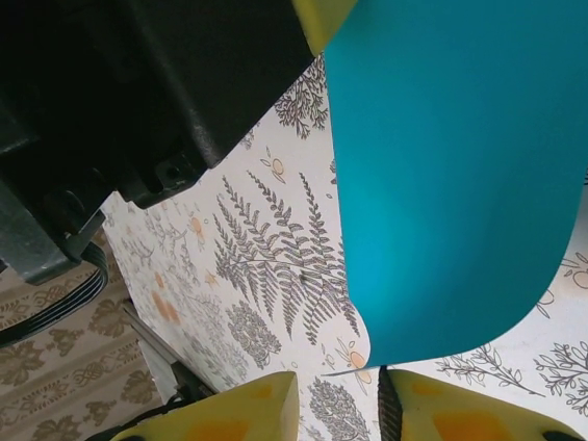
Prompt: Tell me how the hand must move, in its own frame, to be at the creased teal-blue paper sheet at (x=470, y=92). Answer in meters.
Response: right by 0.034, then up by 0.060, then forward by 0.041

